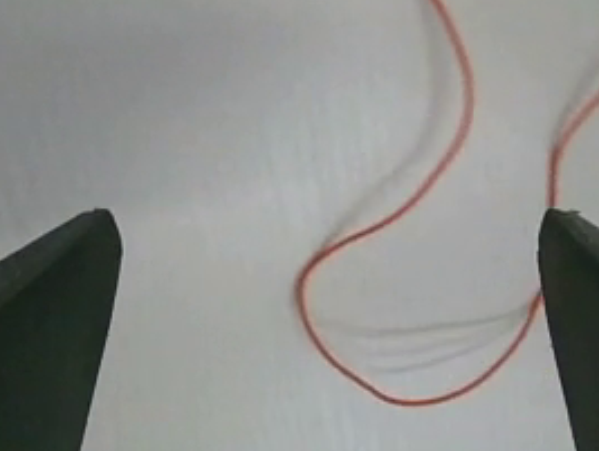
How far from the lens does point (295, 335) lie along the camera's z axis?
29.3 cm

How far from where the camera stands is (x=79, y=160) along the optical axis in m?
0.254

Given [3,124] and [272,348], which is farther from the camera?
[272,348]

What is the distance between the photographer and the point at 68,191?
0.257 metres

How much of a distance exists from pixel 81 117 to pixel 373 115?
0.086m

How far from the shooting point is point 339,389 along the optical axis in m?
0.306

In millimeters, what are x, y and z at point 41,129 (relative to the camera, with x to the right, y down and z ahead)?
(-72, -27, 248)

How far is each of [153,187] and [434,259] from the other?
9.5 centimetres

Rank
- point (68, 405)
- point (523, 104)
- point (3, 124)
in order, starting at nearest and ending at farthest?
1. point (68, 405)
2. point (3, 124)
3. point (523, 104)

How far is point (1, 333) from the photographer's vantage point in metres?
0.103

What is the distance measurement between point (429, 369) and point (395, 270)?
0.042 metres

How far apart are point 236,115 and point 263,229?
38 millimetres

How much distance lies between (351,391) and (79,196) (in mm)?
115

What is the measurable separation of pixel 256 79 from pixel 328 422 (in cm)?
12.5

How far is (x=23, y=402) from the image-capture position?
0.366 feet

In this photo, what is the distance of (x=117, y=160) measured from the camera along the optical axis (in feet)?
0.840

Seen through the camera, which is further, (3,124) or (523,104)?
(523,104)

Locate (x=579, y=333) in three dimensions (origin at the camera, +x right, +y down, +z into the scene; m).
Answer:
(0.041, 0.016, 0.130)

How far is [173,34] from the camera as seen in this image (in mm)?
244

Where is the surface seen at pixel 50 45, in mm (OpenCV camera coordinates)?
(-68, -49, 238)

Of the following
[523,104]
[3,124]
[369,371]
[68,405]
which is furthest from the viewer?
[369,371]

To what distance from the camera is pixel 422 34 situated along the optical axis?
0.258 metres
